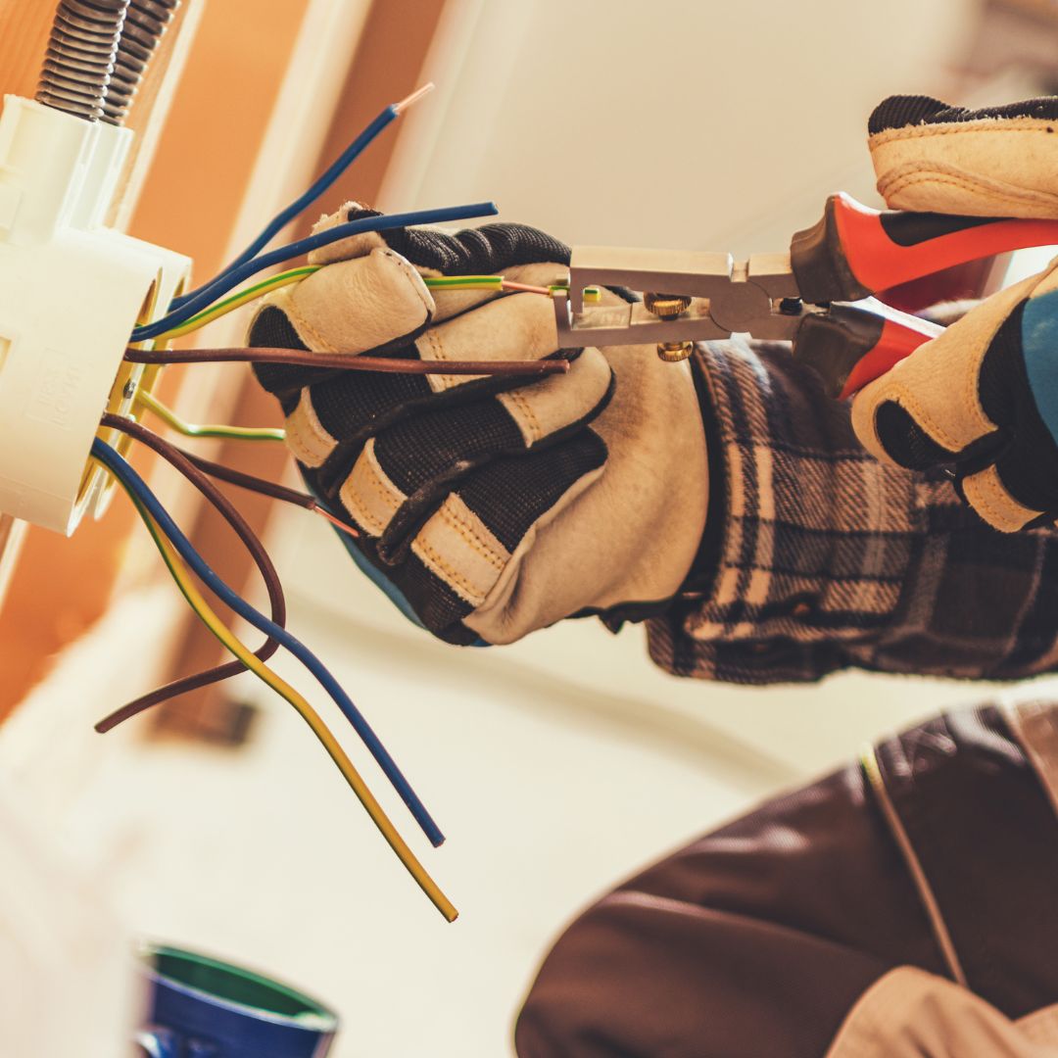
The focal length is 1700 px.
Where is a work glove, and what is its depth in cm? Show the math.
Location: (487, 445)
Opposite edges: (300, 282), (671, 597)
Span in pixels = sqrt((671 - 300)^2 + (597 - 282)^2) = 487 px
Actual span ≈ 13.0 cm
Depth = focal length * actual span / span in pixels = 1700 * 13.0 / 487 = 45.4 cm
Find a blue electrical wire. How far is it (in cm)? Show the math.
Location: (266, 629)
Opposite edges: (95, 441), (441, 841)
Span in pixels = sqrt((441 - 95)^2 + (841 - 441)^2) = 529 px
Actual span ≈ 13.1 cm
Depth = focal length * actual span / span in pixels = 1700 * 13.1 / 529 = 42.1 cm
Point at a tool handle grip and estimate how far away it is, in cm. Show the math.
Location: (858, 344)
Opposite edges: (794, 357), (941, 327)
Span in pixels = sqrt((941 - 794)^2 + (357 - 327)^2) = 150 px
Actual span ≈ 4.0 cm
Depth = focal length * actual span / span in pixels = 1700 * 4.0 / 150 = 45.3 cm
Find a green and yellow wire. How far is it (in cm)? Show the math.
Location: (301, 709)
Opposite edges: (101, 464), (456, 915)
Span in pixels = sqrt((456 - 101)^2 + (915 - 464)^2) = 574 px
Actual span ≈ 14.2 cm
Depth = focal length * actual span / span in pixels = 1700 * 14.2 / 574 = 42.1 cm
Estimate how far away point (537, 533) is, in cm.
46.7
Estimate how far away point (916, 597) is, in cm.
53.9
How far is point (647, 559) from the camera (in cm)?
50.0
